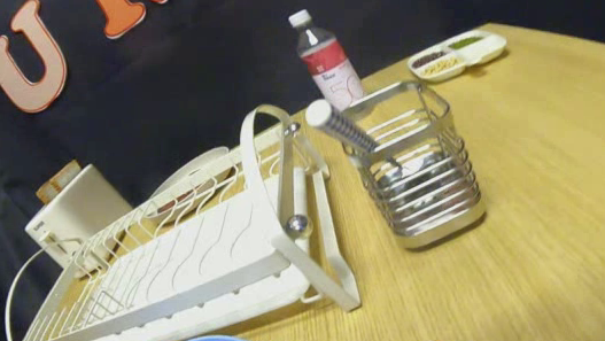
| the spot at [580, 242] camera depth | 18.6 centimeters. |
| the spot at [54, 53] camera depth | 74.3 centimeters. |
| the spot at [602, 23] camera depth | 62.2 centimeters. |
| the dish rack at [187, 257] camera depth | 42.2 centimeters. |
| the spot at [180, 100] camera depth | 81.7 centimeters. |
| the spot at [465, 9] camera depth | 69.1 centimeters. |
